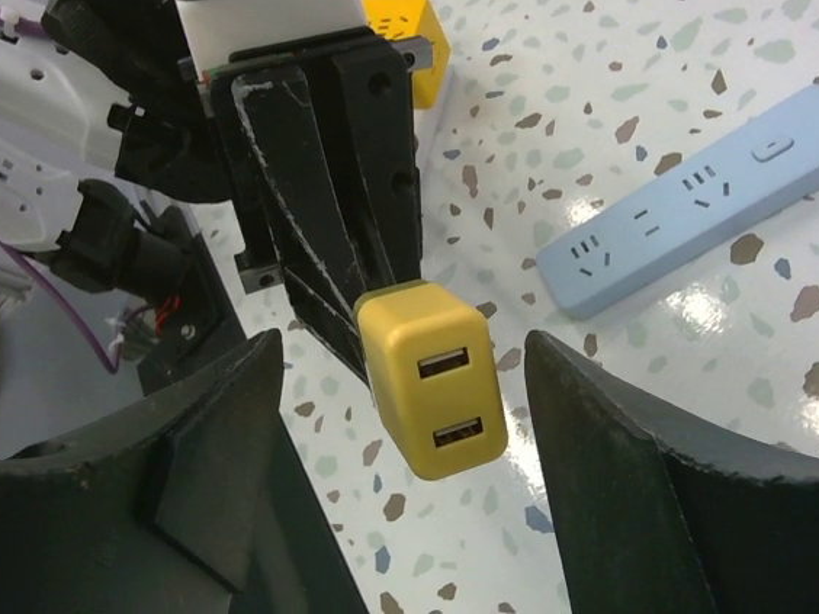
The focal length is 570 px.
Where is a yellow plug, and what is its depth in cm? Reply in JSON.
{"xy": [423, 337], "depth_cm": 12.7}
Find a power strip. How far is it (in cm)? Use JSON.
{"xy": [792, 150], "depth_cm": 28.5}
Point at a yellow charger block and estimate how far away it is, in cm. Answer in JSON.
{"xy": [398, 18], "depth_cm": 40.4}
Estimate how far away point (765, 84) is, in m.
0.332
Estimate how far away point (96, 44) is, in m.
0.218
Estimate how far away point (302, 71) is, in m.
0.169
